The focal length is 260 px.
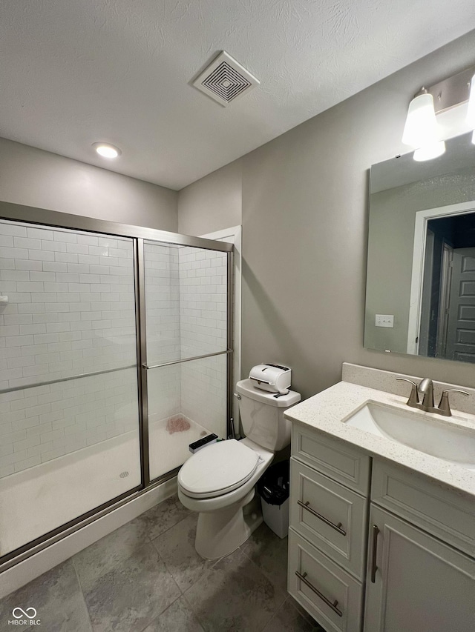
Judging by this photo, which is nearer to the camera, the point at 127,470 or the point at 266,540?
the point at 266,540

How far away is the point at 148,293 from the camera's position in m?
1.87

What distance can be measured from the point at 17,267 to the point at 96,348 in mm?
746

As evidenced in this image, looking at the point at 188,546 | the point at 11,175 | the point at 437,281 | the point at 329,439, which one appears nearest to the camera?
the point at 329,439

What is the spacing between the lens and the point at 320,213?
1514mm

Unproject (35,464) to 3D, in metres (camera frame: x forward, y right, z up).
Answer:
(1.91, -1.48, -1.09)

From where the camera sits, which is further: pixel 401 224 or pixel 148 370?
pixel 148 370

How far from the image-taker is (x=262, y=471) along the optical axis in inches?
58.0

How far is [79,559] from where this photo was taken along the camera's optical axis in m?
1.41

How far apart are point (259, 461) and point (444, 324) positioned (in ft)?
3.86

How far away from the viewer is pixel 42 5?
917mm

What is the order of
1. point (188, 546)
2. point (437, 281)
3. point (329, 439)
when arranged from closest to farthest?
point (329, 439) → point (437, 281) → point (188, 546)

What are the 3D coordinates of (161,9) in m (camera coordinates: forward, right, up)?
(0.94, -0.28, 1.11)

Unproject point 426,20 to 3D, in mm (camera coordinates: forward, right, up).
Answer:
(970, 706, 1107)

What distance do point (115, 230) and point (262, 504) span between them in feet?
6.18

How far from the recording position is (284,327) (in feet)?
5.72

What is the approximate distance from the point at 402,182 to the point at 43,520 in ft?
8.70

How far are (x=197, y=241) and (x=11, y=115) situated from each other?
48.1 inches

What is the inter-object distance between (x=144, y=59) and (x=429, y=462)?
73.0 inches

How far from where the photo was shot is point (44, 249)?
6.03 feet

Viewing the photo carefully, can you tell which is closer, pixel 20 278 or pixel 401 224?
pixel 401 224

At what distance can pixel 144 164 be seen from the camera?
2.05 metres

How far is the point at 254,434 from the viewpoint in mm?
1665
